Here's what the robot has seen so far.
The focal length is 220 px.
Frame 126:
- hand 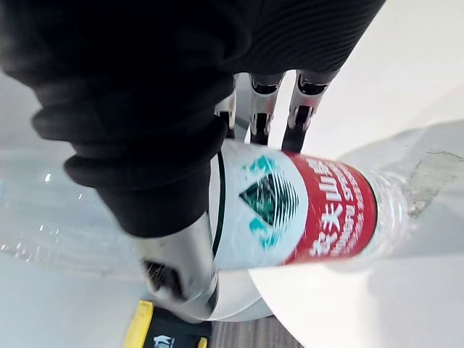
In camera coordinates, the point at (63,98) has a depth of two inches.
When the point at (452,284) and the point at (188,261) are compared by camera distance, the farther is the point at (452,284).
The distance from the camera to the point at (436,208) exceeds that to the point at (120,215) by four inches.
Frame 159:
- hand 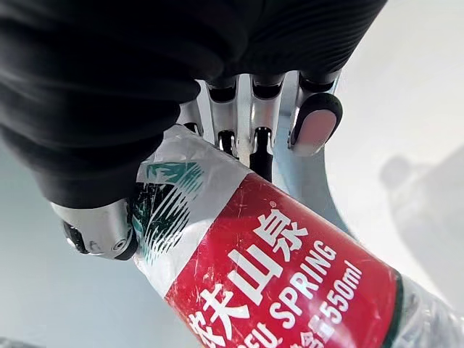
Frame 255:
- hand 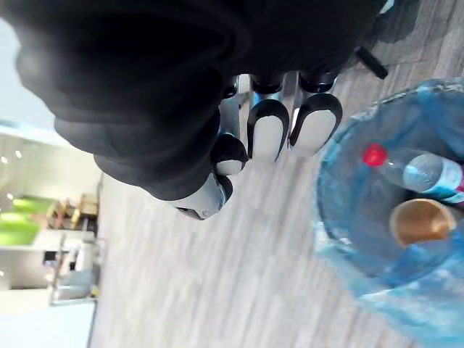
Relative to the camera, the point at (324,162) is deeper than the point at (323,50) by ten inches.
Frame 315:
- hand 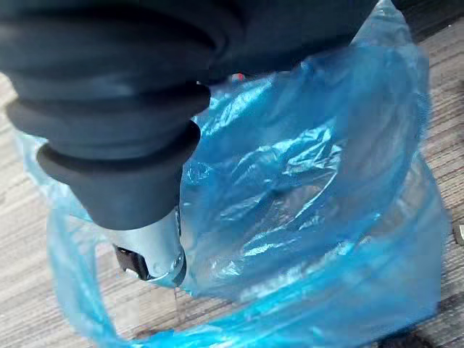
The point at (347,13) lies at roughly five inches from the camera.
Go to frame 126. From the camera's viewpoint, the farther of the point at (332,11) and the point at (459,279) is the point at (459,279).
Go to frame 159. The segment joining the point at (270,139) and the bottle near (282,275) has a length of four inches.
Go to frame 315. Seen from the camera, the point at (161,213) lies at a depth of four inches.
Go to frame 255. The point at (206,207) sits five inches from the camera.
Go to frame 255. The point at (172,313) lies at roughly forty-eight inches from the camera.
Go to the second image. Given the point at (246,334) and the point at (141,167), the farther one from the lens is the point at (141,167).
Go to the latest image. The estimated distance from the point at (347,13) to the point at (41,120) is six inches.
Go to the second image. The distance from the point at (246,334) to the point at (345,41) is four inches.
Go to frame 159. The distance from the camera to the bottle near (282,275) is three inches.
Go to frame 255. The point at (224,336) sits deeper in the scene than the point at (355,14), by thirty-one inches.
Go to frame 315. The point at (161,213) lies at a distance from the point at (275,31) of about five inches.
